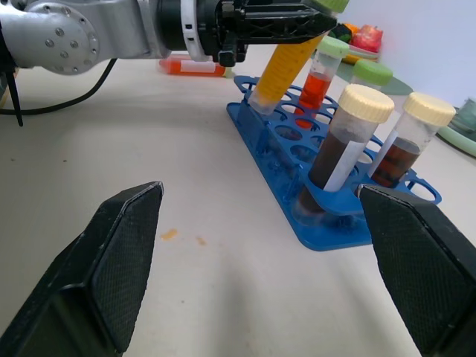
Is the cream cap at [361, 100] less than 1.5 cm wide from edge to edge?
no
For the cream cap at [361, 100] to end up horizontally centred in the image, which way sideways does it need to move?
left
For the green cap at [369, 71] to reach the location of the cream cap at [361, 100], what distances along the camera's left/right, up/down and forward/back are needed? Measure in cm. No need to be exact. Positive means right and up and forward.
-4, -5, -7
